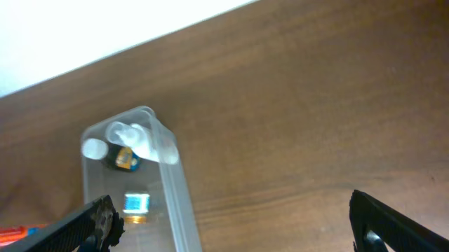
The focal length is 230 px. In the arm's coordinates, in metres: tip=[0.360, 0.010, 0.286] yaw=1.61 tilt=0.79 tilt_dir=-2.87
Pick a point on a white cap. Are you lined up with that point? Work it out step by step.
White cap: pixel (94, 149)
Going straight down, the gripper lands at: (264, 205)
Offset right in the picture ≈ -0.244 m
Offset up in the picture ≈ 0.079 m
Picture right, in the arm's axes = (cos(yaw), sin(yaw)) = (cos(1.61), sin(1.61)) = (-0.039, 0.999)
Picture up, in the arm's axes = (-sin(yaw), cos(yaw)) = (-0.999, -0.039)
Move = offset right × picture right + offset up × picture up = -0.244 × (-0.039, 0.999) + 0.079 × (-0.999, -0.039) = (-0.069, -0.247) m
Target = tip + move = (0.360, 0.010) + (-0.069, -0.247) = (0.291, -0.237) m
Distance to move = √((-0.069)² + (-0.247)²) = 0.256 m
Lined up (within 0.02 m)? 0.256 ≥ 0.02, so no
